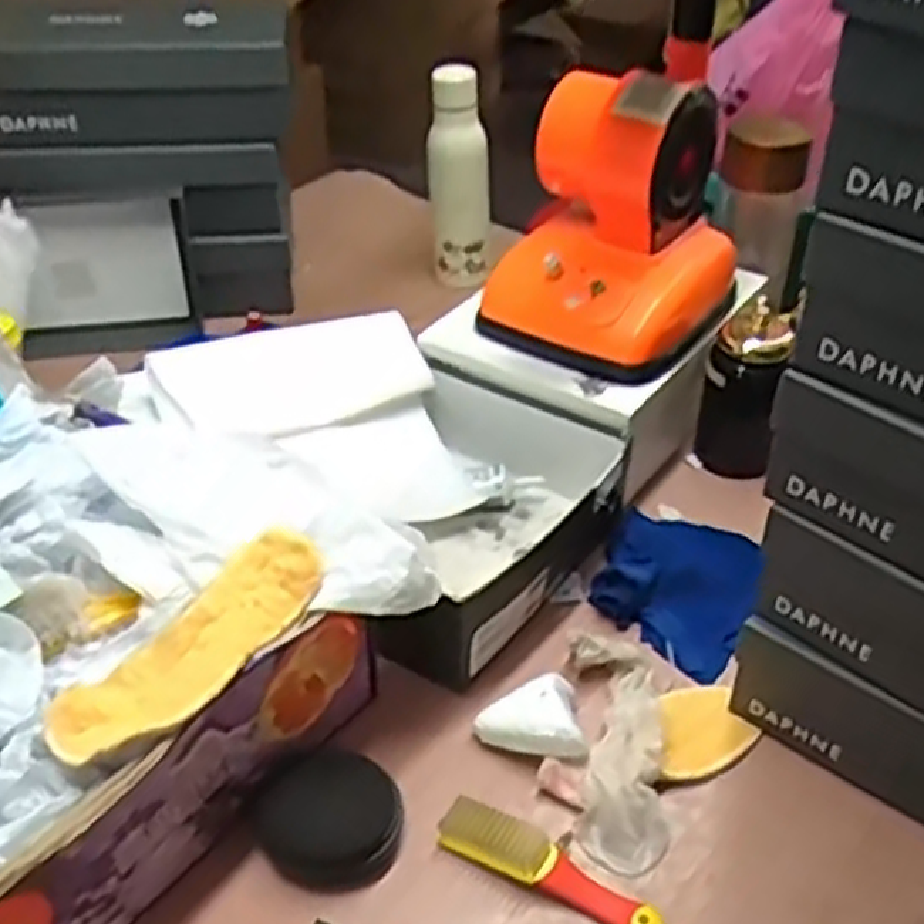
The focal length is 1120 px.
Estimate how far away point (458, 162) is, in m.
1.193
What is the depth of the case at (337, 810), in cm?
75.6
